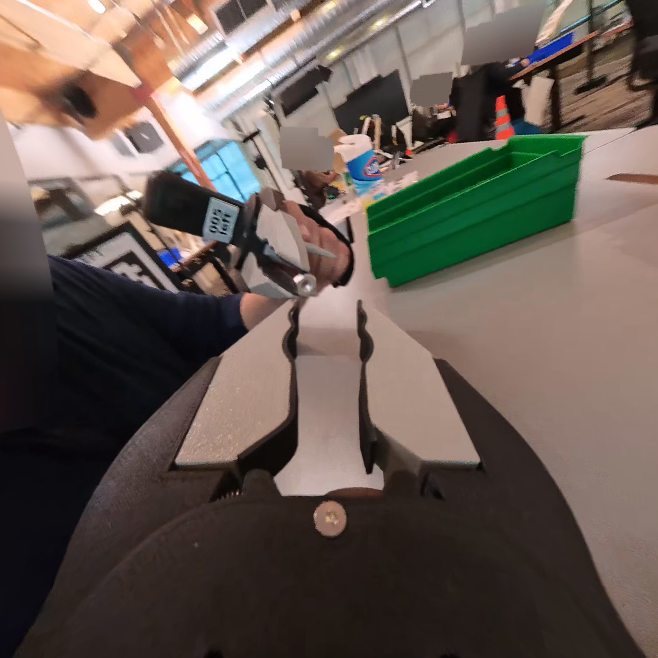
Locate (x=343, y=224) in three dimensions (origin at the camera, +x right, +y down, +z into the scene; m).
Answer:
(0.055, -0.406, 1.069)

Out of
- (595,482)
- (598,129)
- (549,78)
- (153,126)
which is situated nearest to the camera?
(595,482)

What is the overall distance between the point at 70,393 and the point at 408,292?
0.449 m

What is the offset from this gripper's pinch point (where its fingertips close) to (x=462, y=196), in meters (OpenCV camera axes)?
(0.179, -0.162, 0.216)

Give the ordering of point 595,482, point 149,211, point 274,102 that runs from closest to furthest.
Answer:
point 595,482 → point 149,211 → point 274,102

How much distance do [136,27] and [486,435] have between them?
548.7 cm

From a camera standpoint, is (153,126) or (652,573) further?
(153,126)

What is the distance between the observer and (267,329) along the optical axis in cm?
10.9

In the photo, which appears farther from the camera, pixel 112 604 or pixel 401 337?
pixel 401 337

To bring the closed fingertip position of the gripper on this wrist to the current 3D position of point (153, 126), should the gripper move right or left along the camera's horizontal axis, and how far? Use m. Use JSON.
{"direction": "left", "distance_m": 2.904}

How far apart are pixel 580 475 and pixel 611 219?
0.355 m

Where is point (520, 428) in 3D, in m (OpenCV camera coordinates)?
(0.142, 0.074, 0.205)

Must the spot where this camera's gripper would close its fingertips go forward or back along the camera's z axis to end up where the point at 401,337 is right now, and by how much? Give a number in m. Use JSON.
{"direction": "back", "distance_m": 0.048}

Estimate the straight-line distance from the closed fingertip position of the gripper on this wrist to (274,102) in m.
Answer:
1.750

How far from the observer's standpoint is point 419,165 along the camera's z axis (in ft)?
4.322

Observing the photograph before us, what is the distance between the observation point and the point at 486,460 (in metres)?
0.064

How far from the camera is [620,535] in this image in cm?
14.2

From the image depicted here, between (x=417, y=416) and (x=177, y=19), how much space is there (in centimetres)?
545.5

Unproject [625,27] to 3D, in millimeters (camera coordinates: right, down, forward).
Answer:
(2138, -2168, 1988)

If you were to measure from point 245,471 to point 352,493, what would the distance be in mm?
193

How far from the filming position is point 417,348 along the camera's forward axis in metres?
0.099

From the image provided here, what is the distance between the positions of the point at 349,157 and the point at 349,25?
20.013 feet

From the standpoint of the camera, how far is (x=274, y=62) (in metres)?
4.702

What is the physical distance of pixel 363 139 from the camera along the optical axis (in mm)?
728

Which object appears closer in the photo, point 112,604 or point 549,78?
point 112,604

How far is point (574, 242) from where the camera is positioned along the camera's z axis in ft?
1.135

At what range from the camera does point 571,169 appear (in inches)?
13.50
